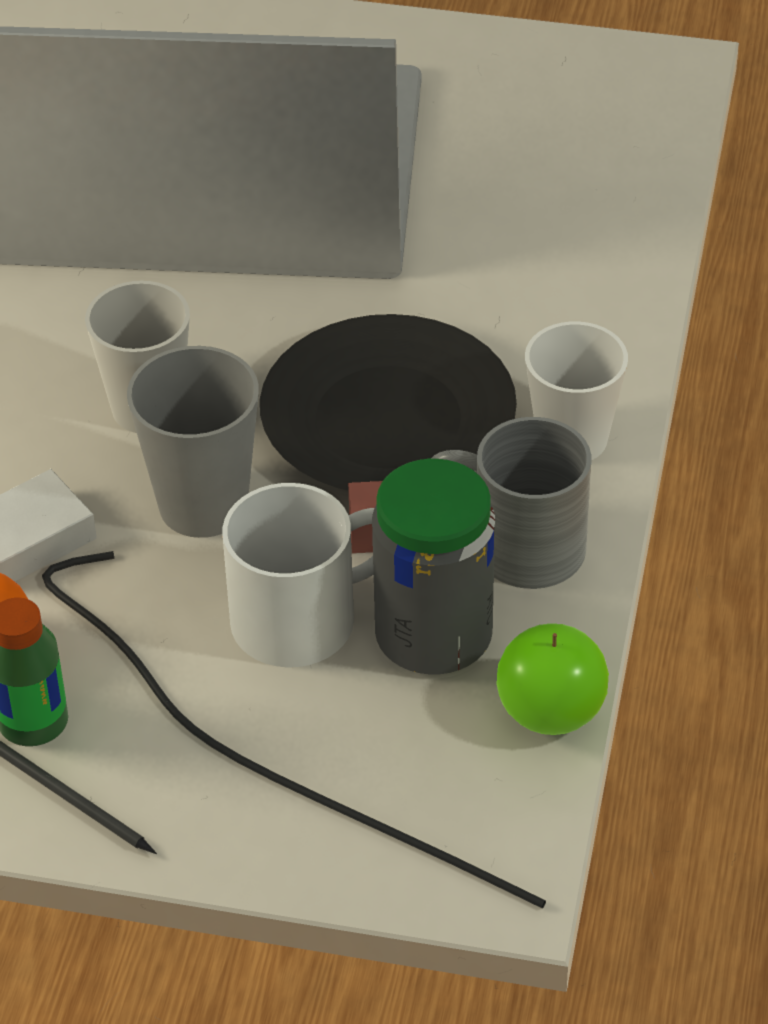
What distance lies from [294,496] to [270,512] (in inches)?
0.79

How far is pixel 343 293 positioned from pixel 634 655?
0.992 meters

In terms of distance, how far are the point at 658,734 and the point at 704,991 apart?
0.310m

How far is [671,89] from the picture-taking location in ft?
6.890

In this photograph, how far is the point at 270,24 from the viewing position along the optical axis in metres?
2.165

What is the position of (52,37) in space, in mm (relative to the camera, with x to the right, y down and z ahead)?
(-219, -314, 1791)

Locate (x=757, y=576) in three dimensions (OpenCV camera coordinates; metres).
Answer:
(0.402, 0.069, 2.916)

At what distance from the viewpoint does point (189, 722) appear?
1672 millimetres

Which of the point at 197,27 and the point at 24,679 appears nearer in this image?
the point at 24,679

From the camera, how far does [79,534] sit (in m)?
1.771

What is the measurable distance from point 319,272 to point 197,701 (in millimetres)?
399

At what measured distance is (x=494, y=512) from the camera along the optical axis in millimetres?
1712

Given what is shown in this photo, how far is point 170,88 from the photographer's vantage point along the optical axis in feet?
5.971

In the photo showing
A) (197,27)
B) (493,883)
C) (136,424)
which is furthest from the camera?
(197,27)

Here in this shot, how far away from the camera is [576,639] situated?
1.640 meters

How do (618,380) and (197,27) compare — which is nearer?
(618,380)

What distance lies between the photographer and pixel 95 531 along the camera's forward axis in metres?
1.779

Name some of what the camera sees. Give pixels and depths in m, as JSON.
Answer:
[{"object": "cup", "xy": [577, 378], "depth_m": 1.834}]
